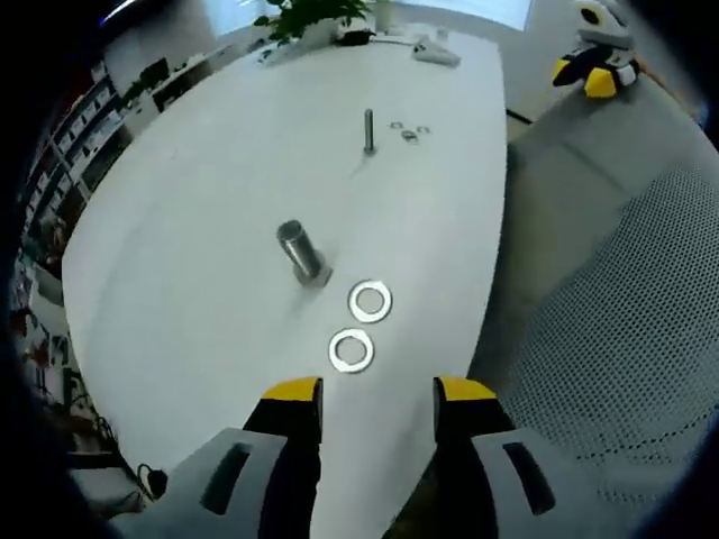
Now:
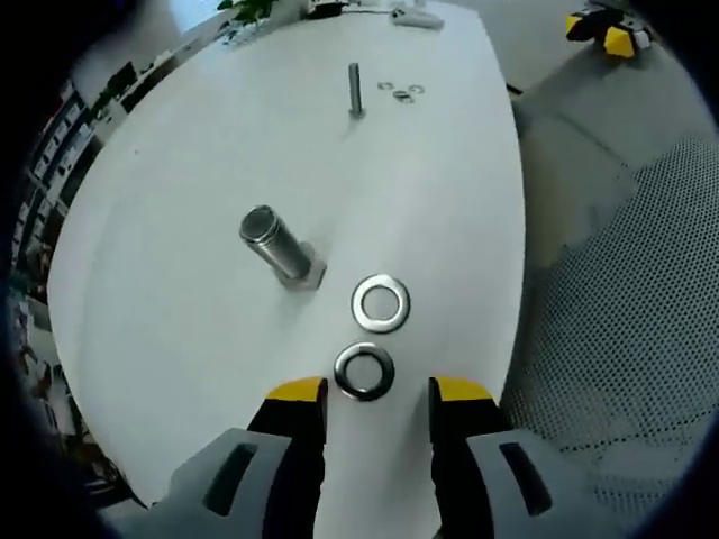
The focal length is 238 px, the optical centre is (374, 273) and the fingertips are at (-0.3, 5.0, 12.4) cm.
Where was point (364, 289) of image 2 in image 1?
[359, 289]
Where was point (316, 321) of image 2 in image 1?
[319, 311]
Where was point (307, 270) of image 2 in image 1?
[317, 271]
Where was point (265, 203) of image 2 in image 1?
[295, 218]
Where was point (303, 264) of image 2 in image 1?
[315, 266]
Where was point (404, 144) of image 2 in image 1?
[406, 180]
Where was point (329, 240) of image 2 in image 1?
[337, 251]
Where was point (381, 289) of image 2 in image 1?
[372, 290]
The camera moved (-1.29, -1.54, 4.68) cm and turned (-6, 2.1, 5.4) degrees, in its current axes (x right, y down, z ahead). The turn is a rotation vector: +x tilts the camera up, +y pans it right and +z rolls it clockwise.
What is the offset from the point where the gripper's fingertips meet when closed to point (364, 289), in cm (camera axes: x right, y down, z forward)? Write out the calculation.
Same point in image 1: (359, 289)
Lens distortion: small
Corrected for the turn = (359, 289) rotated by (6, -2.1, -5.4) degrees = (351, 266)
Disparity in y = 266 − 289 = -23 px
Pixels from centre = 266 − 273 = -7 px
Depth = (focal length × move down − pixels from centre × move ahead) ÷ disparity = (238 × (-1.54) − (-7) × 4.68) ÷ (-23) = (-366.52 − (-32.76)) ÷ (-23) = -333.76 ÷ (-23) = 14.5 cm
Right of the camera = (x − centre x) × depth ÷ focal length = (364 − 374) × 14.5 ÷ 238 = -0.6 cm
Down from the camera = (y − centre y) × depth ÷ focal length = (289 − 273) × 14.5 ÷ 238 = 1.0 cm
From the fingertips = (right, down, depth) − fingertips = (-0.6, 1.0, 14.5) − (-0.3, 5.0, 12.4) = (-0.3, -4.0, 2.1) cm
Would closing now pinch that exact spot? no
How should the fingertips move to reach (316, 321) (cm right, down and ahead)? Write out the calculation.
Same point in image 1: (319, 311)
Lens distortion: small
Corrected for the turn = (319, 311) rotated by (6, -2.1, -5.4) degrees = (313, 291)
Disparity in y = 291 − 321 = -30 px
Pixels from centre = 291 − 273 = 18 px
Depth = (focal length × move down − pixels from centre × move ahead) ÷ disparity = (238 × (-1.54) − 18 × 4.68) ÷ (-30) = (-366.52 − 84.24) ÷ (-30) = -450.76 ÷ (-30) = 15.0 cm
Right of the camera ≈ -3.8 cm
Down from the camera ≈ 3.1 cm
From the fingertips = (right, down, depth) − fingertips = (-3.8, 3.1, 15.0) − (-0.3, 5.0, 12.4) = (-3.5, -1.9, 2.6) cm
Would closing now pinch that exact spot? no
